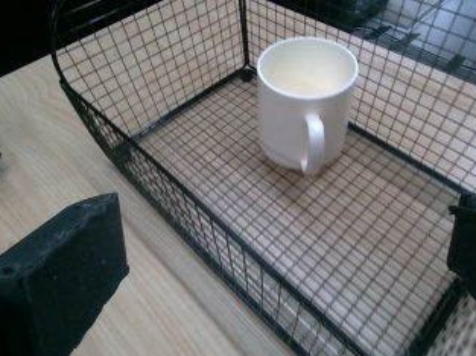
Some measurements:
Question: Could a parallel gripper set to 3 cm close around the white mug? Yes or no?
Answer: No

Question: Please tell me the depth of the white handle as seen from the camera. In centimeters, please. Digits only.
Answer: 25.2

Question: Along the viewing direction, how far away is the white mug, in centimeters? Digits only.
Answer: 30.5

